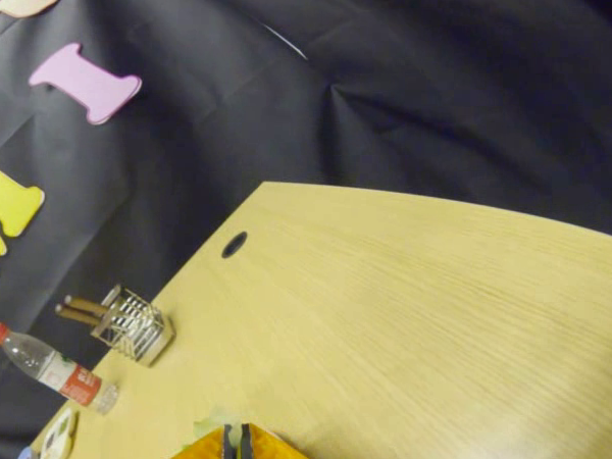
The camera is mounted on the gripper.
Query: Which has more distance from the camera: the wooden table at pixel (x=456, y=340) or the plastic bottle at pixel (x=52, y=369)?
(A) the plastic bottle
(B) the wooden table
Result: A
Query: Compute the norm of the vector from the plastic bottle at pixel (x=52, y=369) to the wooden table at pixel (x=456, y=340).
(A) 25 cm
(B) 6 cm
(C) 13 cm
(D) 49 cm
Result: D
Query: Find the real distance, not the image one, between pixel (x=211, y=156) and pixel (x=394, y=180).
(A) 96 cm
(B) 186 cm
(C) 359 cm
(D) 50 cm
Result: D
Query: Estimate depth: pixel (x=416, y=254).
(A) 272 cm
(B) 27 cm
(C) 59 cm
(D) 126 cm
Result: B
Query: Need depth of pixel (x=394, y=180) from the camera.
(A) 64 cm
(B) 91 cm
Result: B
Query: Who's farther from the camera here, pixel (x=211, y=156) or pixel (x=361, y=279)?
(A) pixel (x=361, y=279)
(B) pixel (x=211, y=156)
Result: B
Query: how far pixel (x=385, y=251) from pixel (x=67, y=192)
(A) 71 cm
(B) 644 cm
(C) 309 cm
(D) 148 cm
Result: A
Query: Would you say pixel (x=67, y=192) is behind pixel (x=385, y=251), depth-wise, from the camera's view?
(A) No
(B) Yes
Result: B
